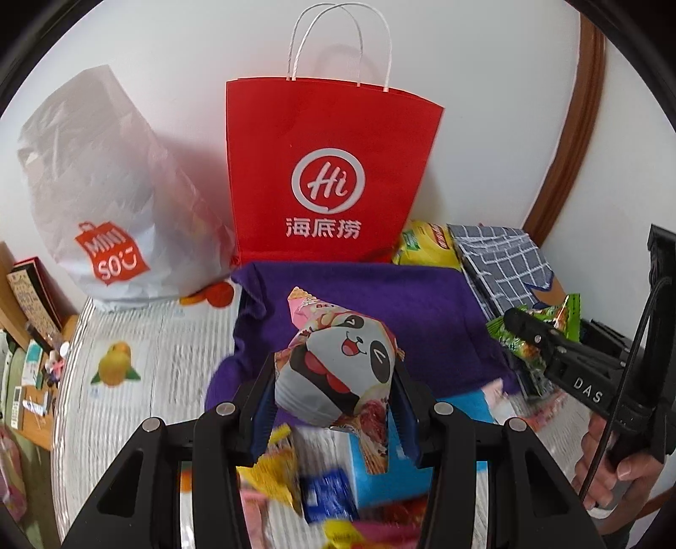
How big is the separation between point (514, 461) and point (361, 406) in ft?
0.181

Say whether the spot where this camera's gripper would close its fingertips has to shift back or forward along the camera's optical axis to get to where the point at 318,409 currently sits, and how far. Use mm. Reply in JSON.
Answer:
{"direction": "back", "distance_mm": 46}

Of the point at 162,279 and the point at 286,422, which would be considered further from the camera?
the point at 162,279

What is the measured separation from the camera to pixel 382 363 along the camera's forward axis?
0.094 metres

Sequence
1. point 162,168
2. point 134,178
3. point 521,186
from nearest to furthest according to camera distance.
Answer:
point 134,178
point 162,168
point 521,186

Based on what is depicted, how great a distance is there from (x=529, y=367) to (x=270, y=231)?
0.397 metres

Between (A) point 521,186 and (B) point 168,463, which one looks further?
(A) point 521,186

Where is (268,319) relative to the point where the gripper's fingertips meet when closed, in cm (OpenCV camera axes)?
(-8.2, -0.3, 18.8)

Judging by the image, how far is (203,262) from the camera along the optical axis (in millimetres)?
307

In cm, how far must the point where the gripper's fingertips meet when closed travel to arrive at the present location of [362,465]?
11.2

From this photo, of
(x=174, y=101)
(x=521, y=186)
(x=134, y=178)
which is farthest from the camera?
(x=521, y=186)

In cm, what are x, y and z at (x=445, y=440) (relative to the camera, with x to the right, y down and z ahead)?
(3.2, 4.2, 6.1)

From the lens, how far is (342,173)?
0.269m

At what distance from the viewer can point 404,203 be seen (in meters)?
0.306

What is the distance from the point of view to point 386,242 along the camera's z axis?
1.153 feet

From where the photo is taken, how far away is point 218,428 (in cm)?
6.4

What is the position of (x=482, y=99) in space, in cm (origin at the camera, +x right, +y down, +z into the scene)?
(26.4, -34.5, 30.6)

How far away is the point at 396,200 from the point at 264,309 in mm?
211

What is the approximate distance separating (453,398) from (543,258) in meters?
0.434

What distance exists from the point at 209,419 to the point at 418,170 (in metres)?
0.307

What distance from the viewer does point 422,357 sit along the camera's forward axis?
1.018 ft

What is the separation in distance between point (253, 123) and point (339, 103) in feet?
0.283

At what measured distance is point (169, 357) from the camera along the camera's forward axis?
0.261m

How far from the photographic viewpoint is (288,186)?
0.272 metres

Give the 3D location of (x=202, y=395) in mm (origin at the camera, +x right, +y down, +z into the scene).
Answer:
(-143, 111, 241)

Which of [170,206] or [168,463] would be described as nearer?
[168,463]

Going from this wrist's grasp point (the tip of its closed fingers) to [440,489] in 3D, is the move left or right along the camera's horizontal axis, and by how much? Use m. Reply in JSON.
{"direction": "right", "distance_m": 0.025}
